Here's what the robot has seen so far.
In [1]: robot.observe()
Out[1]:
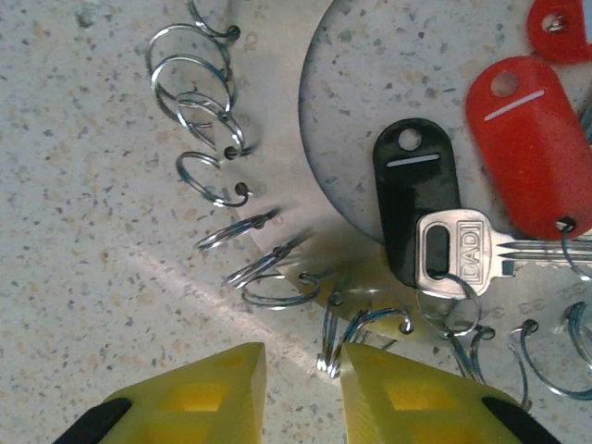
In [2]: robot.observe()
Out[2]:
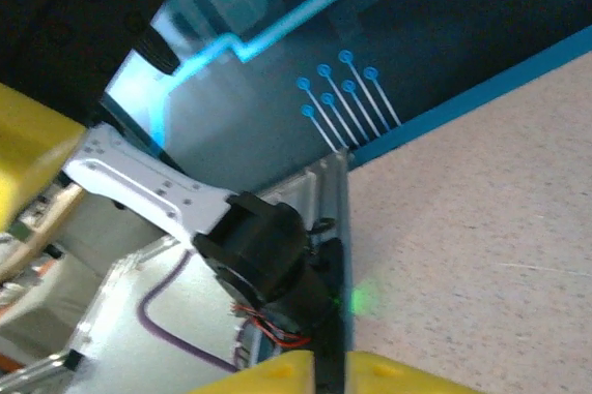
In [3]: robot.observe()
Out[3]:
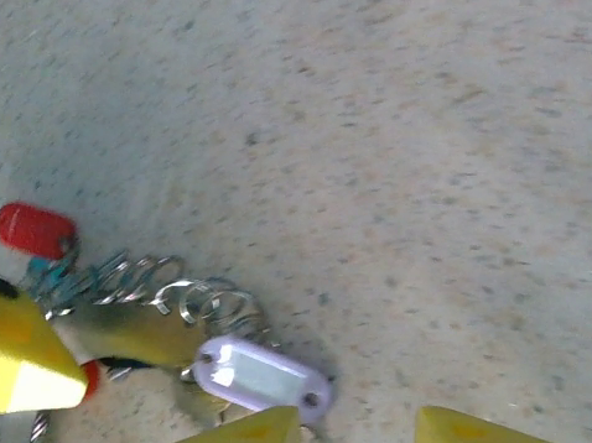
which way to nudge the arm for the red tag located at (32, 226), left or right left
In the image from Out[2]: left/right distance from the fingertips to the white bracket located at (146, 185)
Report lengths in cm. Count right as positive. -15.8
